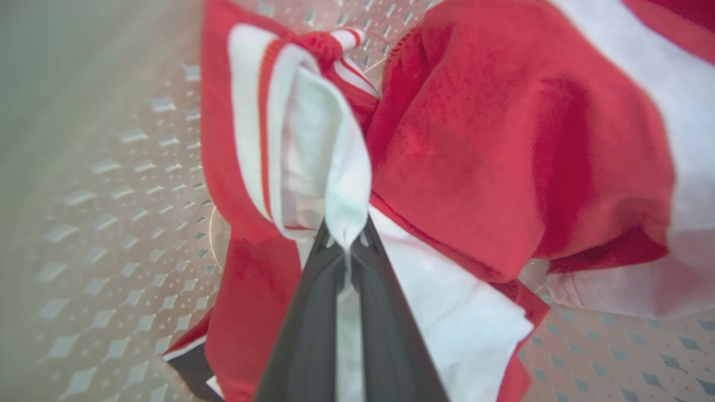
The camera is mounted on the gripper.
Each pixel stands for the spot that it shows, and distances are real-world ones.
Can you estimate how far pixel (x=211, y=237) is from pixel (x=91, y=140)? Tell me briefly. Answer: Just about 10.3 cm.
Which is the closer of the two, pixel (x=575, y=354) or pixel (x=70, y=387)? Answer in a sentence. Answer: Pixel (x=70, y=387) is in front.
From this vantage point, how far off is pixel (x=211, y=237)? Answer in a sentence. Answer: The depth is 16.9 cm.
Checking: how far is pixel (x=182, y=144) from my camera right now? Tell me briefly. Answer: Maybe 11.7 cm.
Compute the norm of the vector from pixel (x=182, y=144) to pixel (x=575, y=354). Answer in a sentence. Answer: They're about 21.8 cm apart.
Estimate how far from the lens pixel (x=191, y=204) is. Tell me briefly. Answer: Depth: 15.3 cm.
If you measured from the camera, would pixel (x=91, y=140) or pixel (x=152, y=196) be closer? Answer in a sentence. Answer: I'd say pixel (x=91, y=140).
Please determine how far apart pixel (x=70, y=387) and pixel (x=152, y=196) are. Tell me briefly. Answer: 7.4 cm
